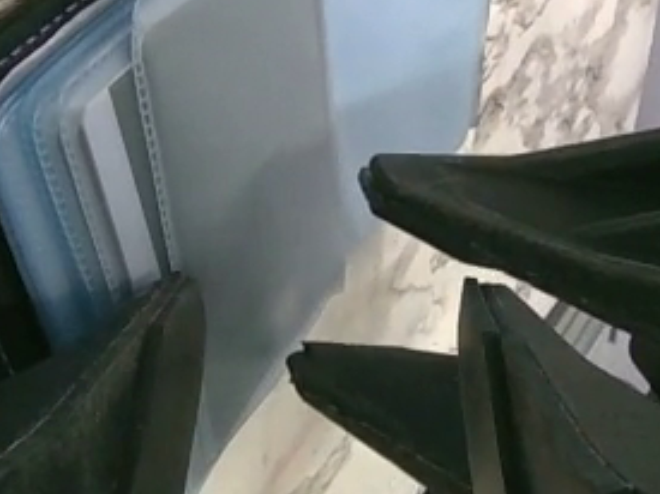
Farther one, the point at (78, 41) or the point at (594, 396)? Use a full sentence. As for the point at (78, 41) and the point at (594, 396), the farther away is the point at (78, 41).
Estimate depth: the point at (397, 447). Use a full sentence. From the viewpoint of this photo, the point at (397, 447) is 17.7 centimeters away.
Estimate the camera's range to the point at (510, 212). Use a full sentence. In camera coordinates, the point at (510, 212) has a depth of 15.6 centimeters.
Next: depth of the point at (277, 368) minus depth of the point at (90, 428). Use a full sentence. Depth-wise, the point at (277, 368) exceeds the point at (90, 428) by 10.9 centimeters.
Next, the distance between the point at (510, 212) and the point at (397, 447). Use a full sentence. In the real scene, the point at (510, 212) and the point at (397, 447) are separated by 5.1 centimeters, point to point.
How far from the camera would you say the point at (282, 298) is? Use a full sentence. From the viewpoint of this photo, the point at (282, 298) is 20.1 centimeters away.
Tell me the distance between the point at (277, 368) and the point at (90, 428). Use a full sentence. distance from the point at (277, 368) to the point at (90, 428) is roughly 11.0 centimeters
